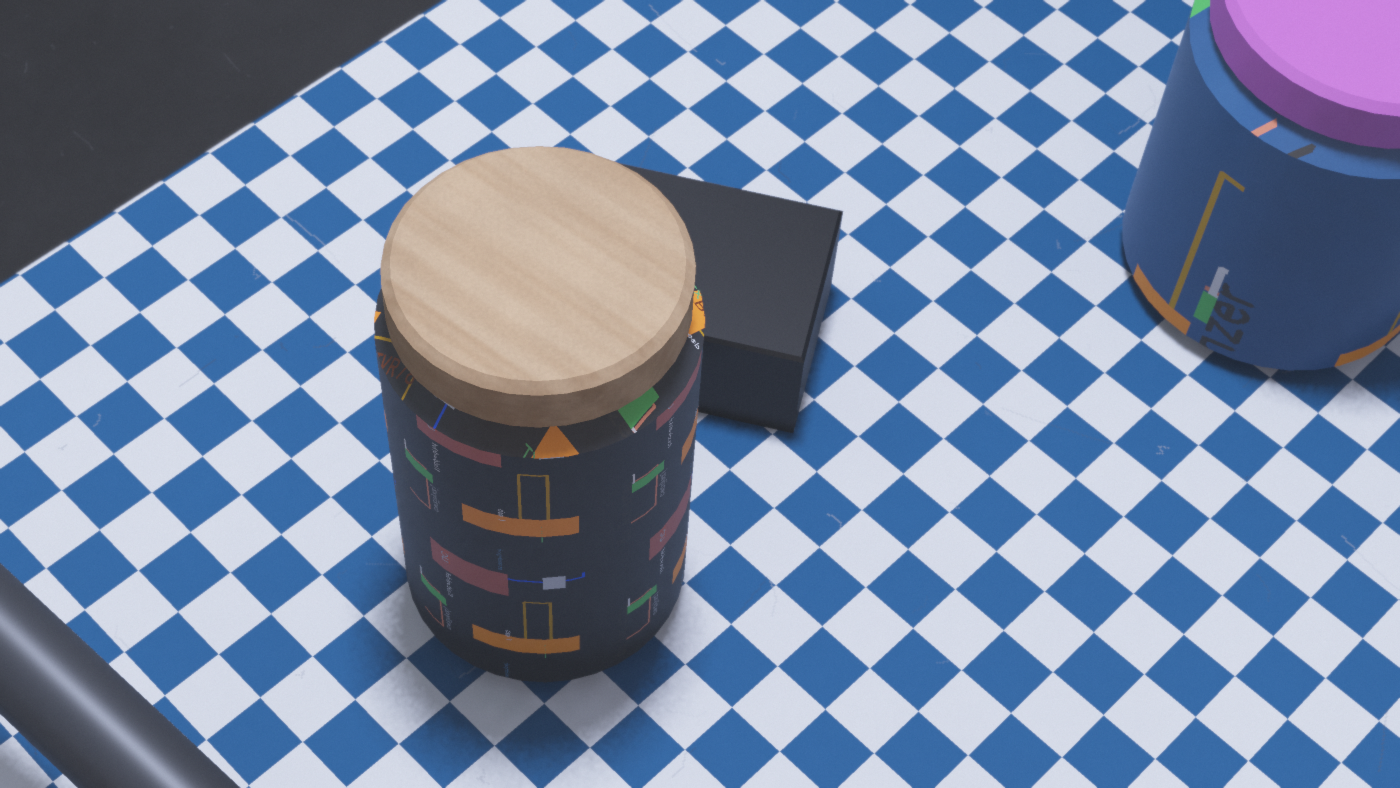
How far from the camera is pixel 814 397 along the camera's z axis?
21.80 inches

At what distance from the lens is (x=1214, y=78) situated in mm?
507

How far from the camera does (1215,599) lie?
52.5 centimetres

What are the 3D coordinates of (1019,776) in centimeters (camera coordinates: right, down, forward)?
(7.5, 9.0, 49.6)

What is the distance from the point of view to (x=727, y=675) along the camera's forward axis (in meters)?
0.507

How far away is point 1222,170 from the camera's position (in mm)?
516

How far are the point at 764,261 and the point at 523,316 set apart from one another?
13.6 centimetres

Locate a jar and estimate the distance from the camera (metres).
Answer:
(541, 407), 0.407 metres

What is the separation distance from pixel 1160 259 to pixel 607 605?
0.183 metres

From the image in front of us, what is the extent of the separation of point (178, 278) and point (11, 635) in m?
0.161

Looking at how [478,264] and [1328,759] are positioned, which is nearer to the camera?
[478,264]

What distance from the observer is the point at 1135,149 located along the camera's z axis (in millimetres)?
608

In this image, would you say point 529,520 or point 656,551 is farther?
point 656,551

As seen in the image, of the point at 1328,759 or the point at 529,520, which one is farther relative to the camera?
the point at 1328,759

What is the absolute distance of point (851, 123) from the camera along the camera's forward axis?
1.996 ft

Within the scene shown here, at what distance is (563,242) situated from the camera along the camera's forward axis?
42.2 cm

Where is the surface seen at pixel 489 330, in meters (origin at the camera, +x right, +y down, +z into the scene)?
(-0.041, -0.012, 0.409)

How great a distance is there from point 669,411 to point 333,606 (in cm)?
12.9
